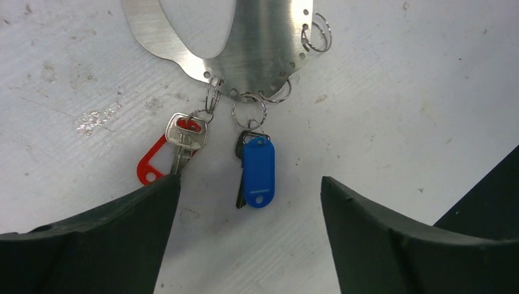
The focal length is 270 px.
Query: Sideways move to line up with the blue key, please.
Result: My estimate is 0.2 in to the right.
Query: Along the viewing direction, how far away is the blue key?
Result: 6.8 in from the camera.
